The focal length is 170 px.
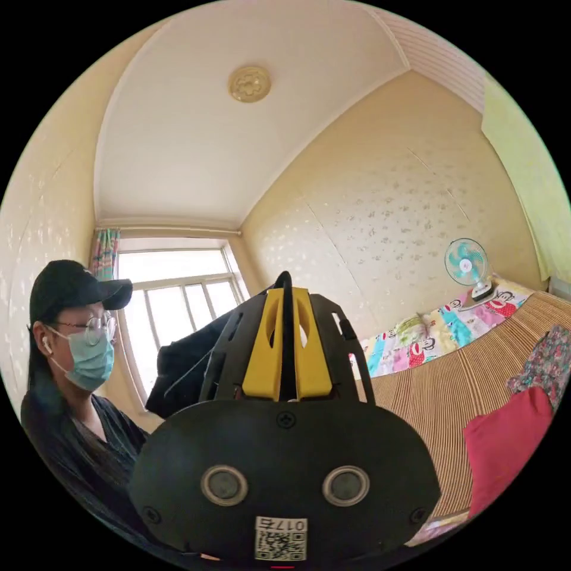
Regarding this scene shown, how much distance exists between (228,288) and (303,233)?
1361 mm

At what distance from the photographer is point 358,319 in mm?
1655

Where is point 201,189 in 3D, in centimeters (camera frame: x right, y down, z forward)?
(-107.5, -128.7, 169.9)

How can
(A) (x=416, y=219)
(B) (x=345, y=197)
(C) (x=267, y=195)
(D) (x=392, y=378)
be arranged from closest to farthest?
(D) (x=392, y=378)
(A) (x=416, y=219)
(B) (x=345, y=197)
(C) (x=267, y=195)

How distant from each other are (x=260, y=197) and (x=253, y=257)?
0.951 meters

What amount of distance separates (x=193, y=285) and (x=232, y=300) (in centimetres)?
60.5

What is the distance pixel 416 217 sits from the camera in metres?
1.123

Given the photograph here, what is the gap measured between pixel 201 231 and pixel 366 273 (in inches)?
89.76

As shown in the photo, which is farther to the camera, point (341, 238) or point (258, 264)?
point (258, 264)

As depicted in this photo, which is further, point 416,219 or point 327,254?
point 327,254

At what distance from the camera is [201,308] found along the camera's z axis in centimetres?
199.3

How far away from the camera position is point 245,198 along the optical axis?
218.8 centimetres

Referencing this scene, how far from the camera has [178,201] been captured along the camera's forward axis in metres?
1.675

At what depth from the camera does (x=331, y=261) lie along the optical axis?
1.772 meters

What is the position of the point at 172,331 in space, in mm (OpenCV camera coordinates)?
(-1308, 446, 1619)

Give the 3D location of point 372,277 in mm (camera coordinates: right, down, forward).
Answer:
(833, -147, 1512)

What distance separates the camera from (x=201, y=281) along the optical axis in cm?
217.2

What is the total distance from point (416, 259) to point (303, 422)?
1666 mm

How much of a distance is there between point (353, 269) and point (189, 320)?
196.0 cm

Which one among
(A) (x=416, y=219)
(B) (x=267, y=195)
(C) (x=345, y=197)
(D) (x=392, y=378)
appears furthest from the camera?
(B) (x=267, y=195)

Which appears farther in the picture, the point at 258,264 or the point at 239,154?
the point at 258,264

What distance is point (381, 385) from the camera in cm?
76.4

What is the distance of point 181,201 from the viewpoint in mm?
1707
